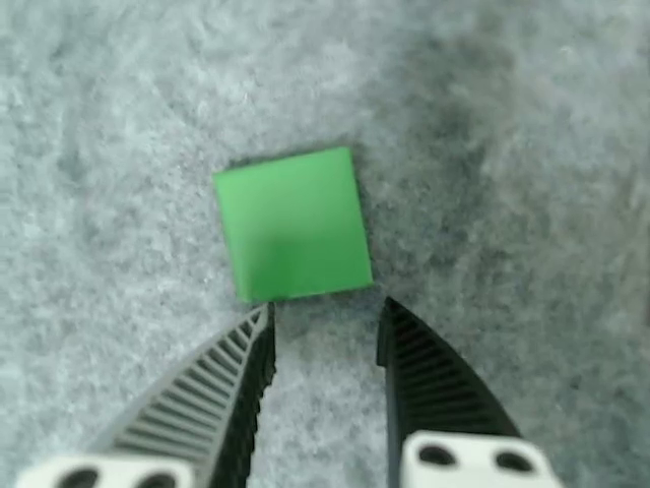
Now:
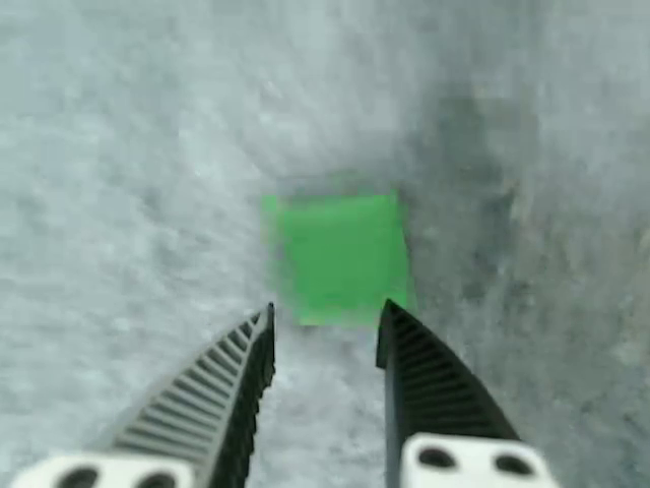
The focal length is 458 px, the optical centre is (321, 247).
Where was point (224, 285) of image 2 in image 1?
[163, 265]
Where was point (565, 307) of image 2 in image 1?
[546, 274]
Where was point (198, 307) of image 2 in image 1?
[135, 292]
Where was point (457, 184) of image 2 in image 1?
[420, 138]
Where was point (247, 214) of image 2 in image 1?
[182, 182]
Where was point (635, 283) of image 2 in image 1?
[625, 243]
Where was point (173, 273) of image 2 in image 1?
[103, 255]
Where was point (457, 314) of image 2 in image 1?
[426, 287]
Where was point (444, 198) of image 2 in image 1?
[406, 155]
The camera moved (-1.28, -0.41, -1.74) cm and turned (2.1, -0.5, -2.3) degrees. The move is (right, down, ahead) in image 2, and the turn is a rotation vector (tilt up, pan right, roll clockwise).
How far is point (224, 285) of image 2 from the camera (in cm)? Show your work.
Match in image 1: (163, 265)
Lens distortion: small
Corrected for the turn = (163, 265) rotated by (-2.1, 0.5, 2.3) degrees = (166, 275)
Parallax in x = 166 − 224 = -58 px
Pixels from centre = 166 − 321 = -155 px
Depth = (focal length × move right − pixels from centre × move ahead) ÷ parallax = (458 × (-1.28) − (-155) × (-1.74)) ÷ (-58) = (-586.24 − 269.7) ÷ (-58) = -855.94 ÷ (-58) = 14.8 cm
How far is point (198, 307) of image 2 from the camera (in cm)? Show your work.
Match in image 1: (135, 292)
Lens distortion: small
Corrected for the turn = (135, 292) rotated by (-2.1, 0.5, 2.3) degrees = (137, 301)
Parallax in x = 137 − 198 = -61 px
Pixels from centre = 137 − 321 = -184 px
Depth = (focal length × move right − pixels from centre × move ahead) ÷ parallax = (458 × (-1.28) − (-184) × (-1.74)) ÷ (-61) = (-586.24 − 320.16) ÷ (-61) = -906.4 ÷ (-61) = 14.9 cm
